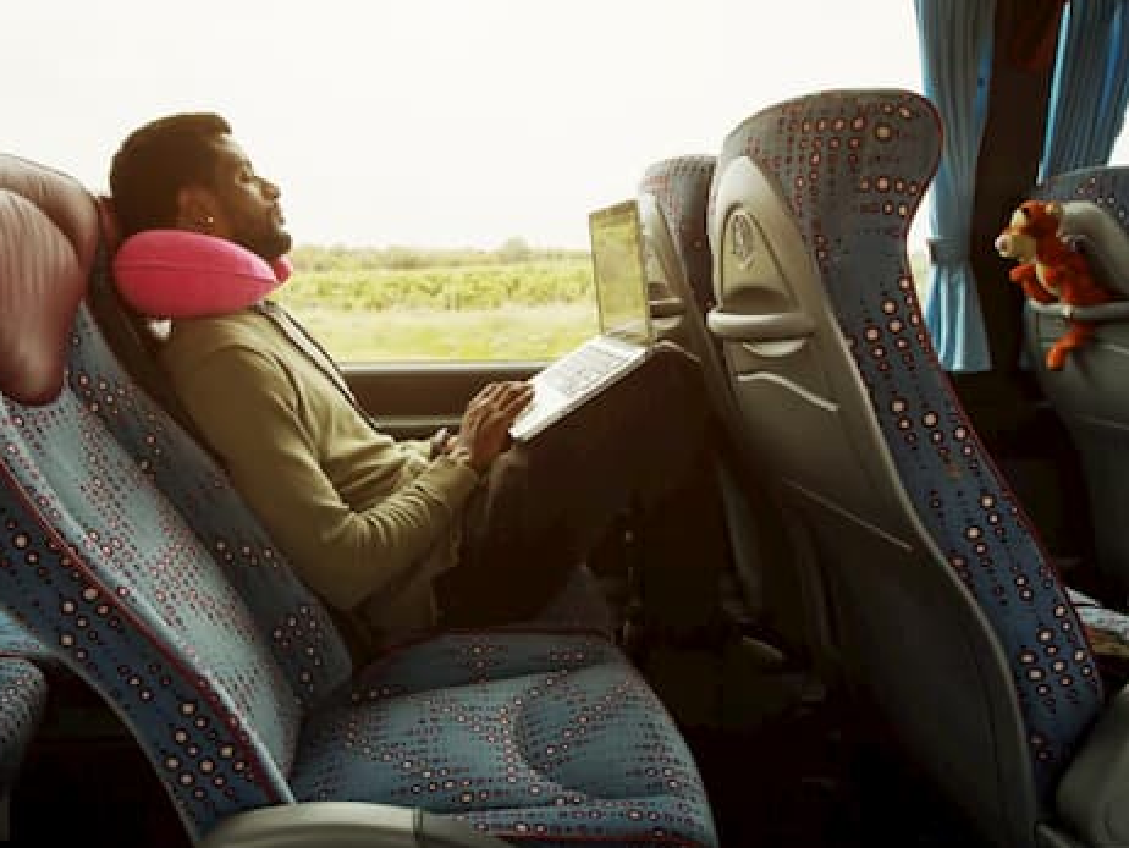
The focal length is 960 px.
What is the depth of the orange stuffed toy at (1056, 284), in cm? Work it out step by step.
Edges: (1023, 201), (1084, 347)
Physical size: about 36.8 cm
Size in pixels = sqrt((1084 - 1023)^2 + (347 - 201)^2) = 158 px
Distance = focal length * physical size / size in pixels = 960 * 36.8 / 158 = 223.6 cm
